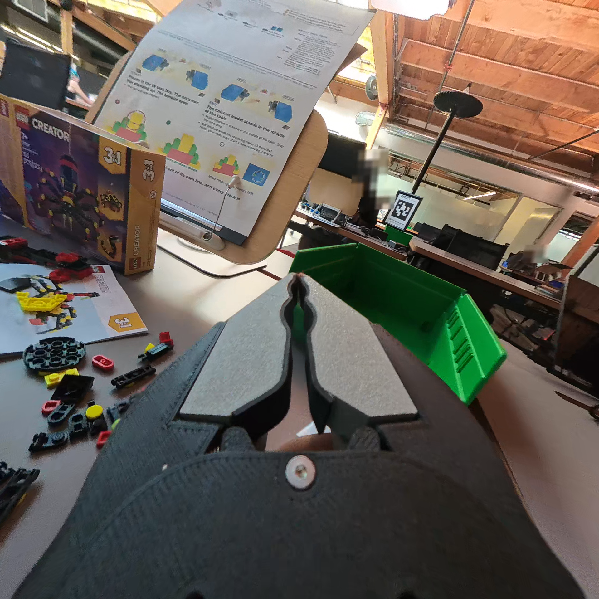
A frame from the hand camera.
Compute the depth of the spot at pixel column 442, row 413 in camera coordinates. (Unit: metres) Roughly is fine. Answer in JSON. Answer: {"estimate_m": 0.06}
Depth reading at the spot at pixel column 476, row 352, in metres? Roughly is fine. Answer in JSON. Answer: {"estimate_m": 0.26}
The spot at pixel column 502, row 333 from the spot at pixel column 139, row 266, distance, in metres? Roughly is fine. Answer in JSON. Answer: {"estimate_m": 2.45}
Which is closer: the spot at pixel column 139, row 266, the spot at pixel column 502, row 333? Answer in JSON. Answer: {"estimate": "spot at pixel column 139, row 266"}
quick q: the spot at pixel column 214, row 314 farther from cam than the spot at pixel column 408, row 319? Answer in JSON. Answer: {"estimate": false}
